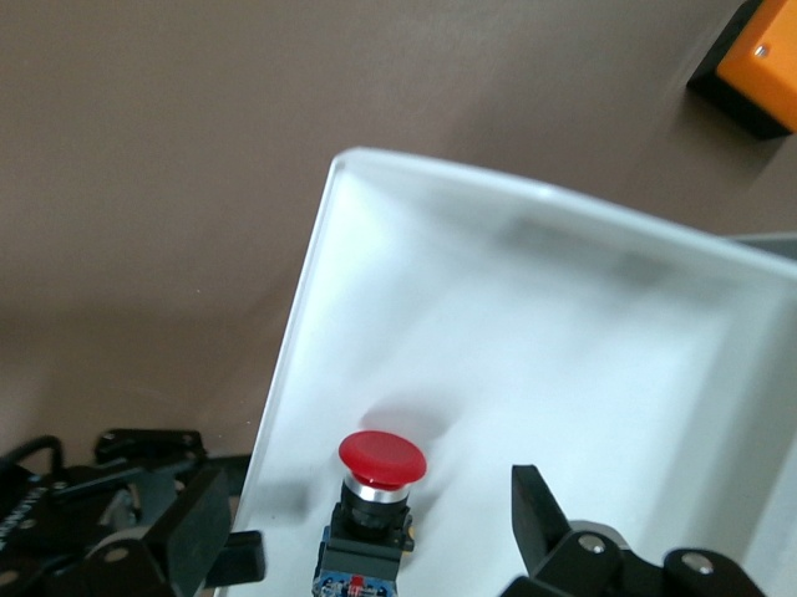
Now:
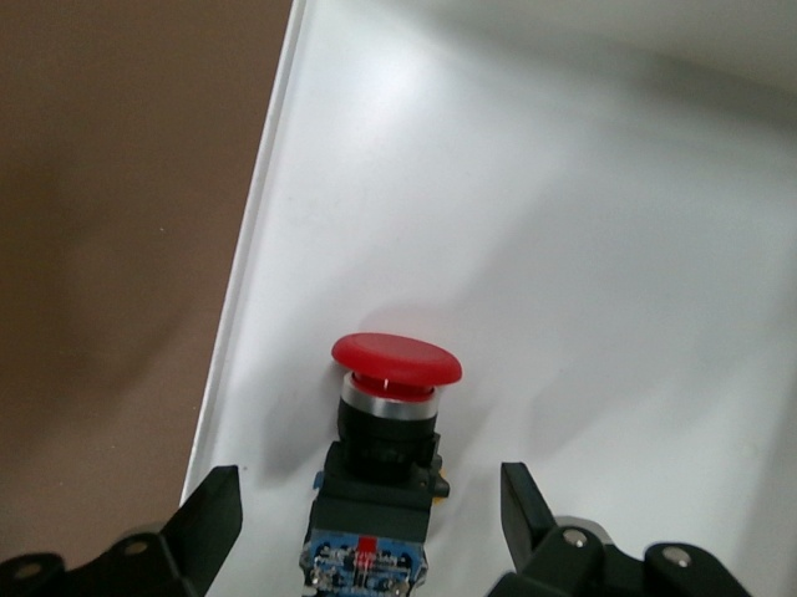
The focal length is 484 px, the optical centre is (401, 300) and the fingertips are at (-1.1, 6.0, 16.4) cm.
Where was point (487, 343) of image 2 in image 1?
[448, 440]
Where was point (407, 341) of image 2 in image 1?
[391, 440]
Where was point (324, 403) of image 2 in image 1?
[331, 475]
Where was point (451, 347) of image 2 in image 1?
[421, 443]
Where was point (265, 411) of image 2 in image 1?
[289, 479]
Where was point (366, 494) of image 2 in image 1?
[358, 548]
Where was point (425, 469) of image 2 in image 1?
[398, 530]
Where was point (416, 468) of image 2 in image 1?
[392, 530]
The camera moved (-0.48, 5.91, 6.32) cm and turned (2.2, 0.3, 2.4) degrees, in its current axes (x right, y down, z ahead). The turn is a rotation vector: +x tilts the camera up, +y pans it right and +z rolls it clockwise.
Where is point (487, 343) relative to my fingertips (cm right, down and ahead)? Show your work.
In image 1: (448, 440)
Lens distortion: small
Corrected for the turn = (448, 440) rotated by (-2.2, -0.3, -2.4) degrees = (452, 458)
Disparity in y = 458 - 343 = 115 px
Pixels from centre = 458 - 300 = 158 px
Depth = (focal length * move down - pixels from centre * move ahead) / disparity = (484 * 5.91 - 158 * 6.32) / 115 = (2860.44 - 998.56) / 115 = 1861.88 / 115 = 16.2 cm
Right of the camera = (x - centre x) * depth / focal length = (487 - 401) * 16.2 / 484 = 2.9 cm
Down from the camera = (y - centre y) * depth / focal length = (343 - 300) * 16.2 / 484 = 1.4 cm
Offset = (right, down, depth) - fingertips = (2.9, 1.4, 16.2) - (-1.1, 6.0, 16.4) = (4.0, -4.6, -0.2) cm
Is that point where the fingertips would close? no
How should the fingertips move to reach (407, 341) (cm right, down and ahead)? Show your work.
In image 1: (391, 440)
Lens distortion: small
Corrected for the turn = (391, 440) rotated by (-2.2, -0.3, -2.4) degrees = (395, 461)
Disparity in y = 461 - 341 = 120 px
Pixels from centre = 461 - 300 = 161 px
Depth = (focal length * move down - pixels from centre * move ahead) / disparity = (484 * 5.91 - 161 * 6.32) / 120 = (2860.44 - 1017.52) / 120 = 1842.92 / 120 = 15.4 cm
Right of the camera = (x - centre x) * depth / focal length = (407 - 401) * 15.4 / 484 = 0.2 cm
Down from the camera = (y - centre y) * depth / focal length = (341 - 300) * 15.4 / 484 = 1.3 cm
Offset = (right, down, depth) - fingertips = (0.2, 1.3, 15.4) - (-1.1, 6.0, 16.4) = (1.3, -4.7, -1.0) cm
Is that point where the fingertips would close? no
